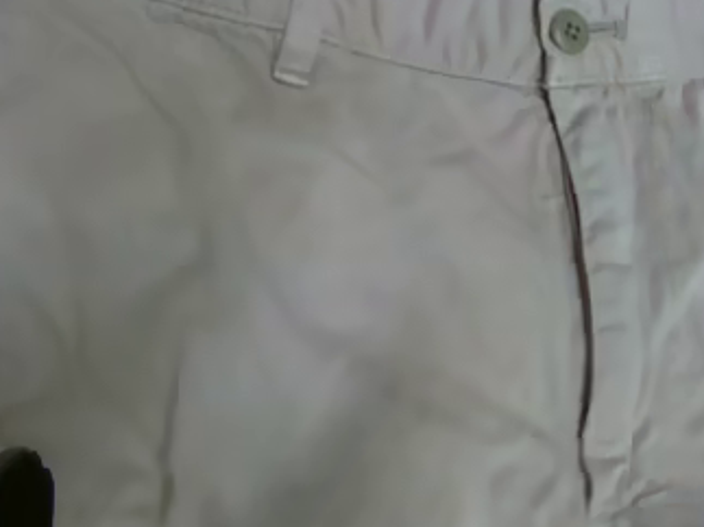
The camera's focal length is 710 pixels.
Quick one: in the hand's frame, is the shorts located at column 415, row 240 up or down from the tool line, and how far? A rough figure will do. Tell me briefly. You'd move 0.04 metres down.
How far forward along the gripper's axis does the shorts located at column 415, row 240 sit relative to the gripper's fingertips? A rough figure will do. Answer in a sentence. Along where the gripper points, the separation between its tips and the shorts located at column 415, row 240 is 0.16 metres.
